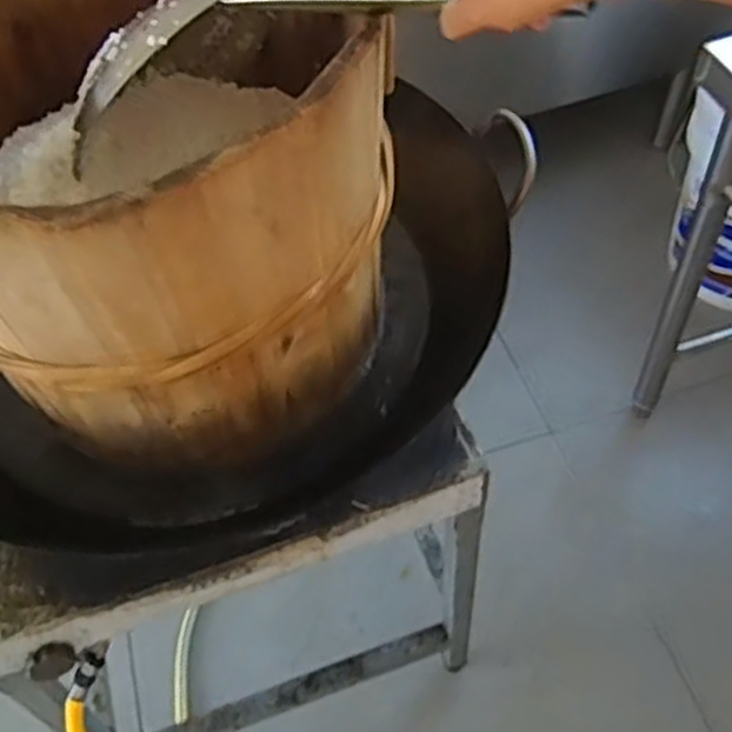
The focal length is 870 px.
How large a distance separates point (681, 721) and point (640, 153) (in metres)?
1.021

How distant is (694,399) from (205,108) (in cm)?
107.9

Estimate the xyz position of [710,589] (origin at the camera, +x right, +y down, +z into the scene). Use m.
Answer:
(0.529, 0.339, 1.425)

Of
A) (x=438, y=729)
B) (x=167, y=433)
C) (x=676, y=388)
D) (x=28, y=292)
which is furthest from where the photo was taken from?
(x=676, y=388)

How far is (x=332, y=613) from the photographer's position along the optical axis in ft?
4.544

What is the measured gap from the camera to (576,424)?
155.6cm

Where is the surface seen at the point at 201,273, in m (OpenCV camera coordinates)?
(-0.101, -0.057, 0.526)

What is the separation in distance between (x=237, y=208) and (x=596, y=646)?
111.2 centimetres

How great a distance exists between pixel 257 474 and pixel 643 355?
1.038 metres

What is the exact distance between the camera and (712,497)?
58.12 inches

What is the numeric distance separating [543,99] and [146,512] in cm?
124.5

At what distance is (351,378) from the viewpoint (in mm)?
753

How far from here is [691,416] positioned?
1502mm

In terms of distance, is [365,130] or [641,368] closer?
[365,130]

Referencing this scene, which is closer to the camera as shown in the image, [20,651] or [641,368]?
[20,651]

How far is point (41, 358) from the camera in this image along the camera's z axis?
0.582 m

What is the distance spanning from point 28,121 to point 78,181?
0.158 meters

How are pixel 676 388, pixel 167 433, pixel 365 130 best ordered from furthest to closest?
1. pixel 676 388
2. pixel 167 433
3. pixel 365 130

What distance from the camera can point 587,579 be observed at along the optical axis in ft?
4.756

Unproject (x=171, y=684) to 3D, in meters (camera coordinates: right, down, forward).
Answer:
(-0.274, 0.440, 1.254)

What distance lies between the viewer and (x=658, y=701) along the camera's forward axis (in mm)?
1353

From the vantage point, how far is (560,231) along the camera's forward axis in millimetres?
1640

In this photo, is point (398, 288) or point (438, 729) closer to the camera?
point (398, 288)
